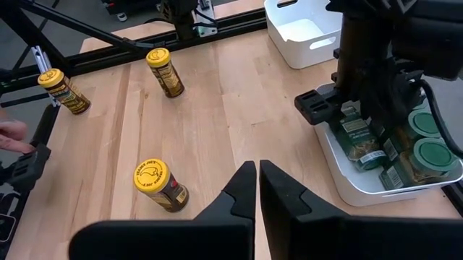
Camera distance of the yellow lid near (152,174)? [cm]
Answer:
32.3 cm.
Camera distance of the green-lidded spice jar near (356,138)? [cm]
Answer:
34.0 cm.
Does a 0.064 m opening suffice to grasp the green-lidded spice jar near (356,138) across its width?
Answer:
Yes.
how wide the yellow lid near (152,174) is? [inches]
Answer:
2.0 in.
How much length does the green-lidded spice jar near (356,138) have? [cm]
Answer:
8.6 cm.
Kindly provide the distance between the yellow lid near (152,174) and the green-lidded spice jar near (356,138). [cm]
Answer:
29.6 cm.
